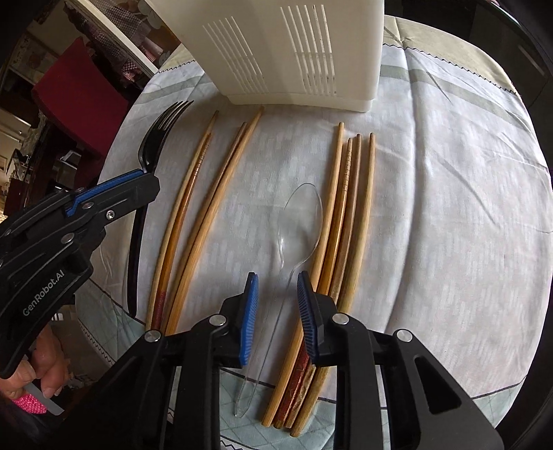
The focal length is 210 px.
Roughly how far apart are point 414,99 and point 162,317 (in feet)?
0.954

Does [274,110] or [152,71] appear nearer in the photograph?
[274,110]

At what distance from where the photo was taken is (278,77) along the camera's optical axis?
127 millimetres

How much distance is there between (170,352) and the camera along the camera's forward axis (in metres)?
0.062

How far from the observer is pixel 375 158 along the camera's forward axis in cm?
13.3

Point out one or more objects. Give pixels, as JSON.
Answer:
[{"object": "clear plastic spoon", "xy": [297, 221]}]

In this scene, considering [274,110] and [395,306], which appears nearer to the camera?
[395,306]

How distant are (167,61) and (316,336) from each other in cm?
43.7

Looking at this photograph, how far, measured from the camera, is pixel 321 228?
0.133m

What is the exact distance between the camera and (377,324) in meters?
0.113

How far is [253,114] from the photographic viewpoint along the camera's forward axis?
16.9cm

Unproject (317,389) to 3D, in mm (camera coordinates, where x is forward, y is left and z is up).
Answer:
(110, -29, -107)

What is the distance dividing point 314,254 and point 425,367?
0.094 m

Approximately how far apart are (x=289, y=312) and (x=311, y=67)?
0.530 ft

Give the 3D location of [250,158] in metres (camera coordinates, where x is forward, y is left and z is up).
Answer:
(0.160, 0.019, 0.055)

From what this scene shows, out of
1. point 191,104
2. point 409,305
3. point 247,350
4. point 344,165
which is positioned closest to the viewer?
point 247,350

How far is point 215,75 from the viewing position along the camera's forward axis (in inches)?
5.39

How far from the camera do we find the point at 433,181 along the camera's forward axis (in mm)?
117
